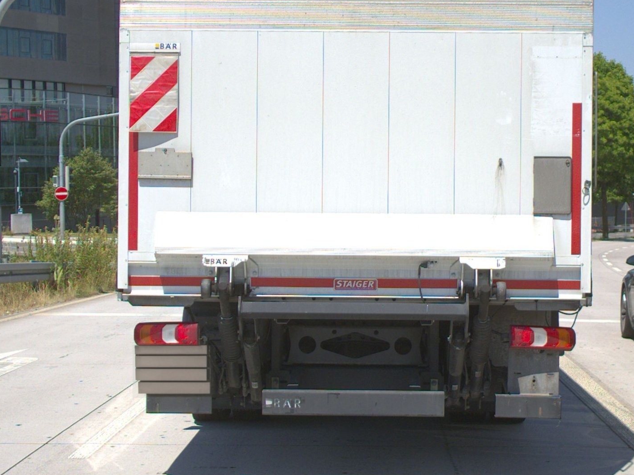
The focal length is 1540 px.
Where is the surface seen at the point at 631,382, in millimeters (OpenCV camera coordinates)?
(2860, 1312, 13912)

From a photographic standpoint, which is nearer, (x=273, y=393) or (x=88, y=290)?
(x=273, y=393)

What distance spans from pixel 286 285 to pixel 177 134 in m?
0.97

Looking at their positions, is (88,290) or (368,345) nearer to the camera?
(368,345)

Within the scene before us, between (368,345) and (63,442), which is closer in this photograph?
(368,345)

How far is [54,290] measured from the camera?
25.0m

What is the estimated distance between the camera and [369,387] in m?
8.60

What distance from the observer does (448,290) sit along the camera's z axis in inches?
312

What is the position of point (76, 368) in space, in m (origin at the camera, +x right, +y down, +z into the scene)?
(-2.30, 1.25, 14.80)

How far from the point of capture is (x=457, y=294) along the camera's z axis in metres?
7.97

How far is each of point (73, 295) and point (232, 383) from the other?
17.6 metres

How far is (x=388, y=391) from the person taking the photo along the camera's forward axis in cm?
848

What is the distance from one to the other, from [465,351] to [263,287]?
2.48 meters

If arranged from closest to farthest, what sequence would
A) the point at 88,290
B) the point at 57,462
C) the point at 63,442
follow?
the point at 57,462, the point at 63,442, the point at 88,290

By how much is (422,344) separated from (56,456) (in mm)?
2557

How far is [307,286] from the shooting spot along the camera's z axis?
8.23 metres

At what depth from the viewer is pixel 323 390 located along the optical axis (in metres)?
8.45

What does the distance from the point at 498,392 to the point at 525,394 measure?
0.38 metres

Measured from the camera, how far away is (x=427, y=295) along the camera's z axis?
793 centimetres

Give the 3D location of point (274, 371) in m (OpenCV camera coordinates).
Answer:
(-0.24, 0.74, 8.52)

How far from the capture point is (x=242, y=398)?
847 centimetres

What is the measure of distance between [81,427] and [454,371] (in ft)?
11.0

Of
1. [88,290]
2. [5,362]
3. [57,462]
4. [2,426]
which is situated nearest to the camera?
[57,462]
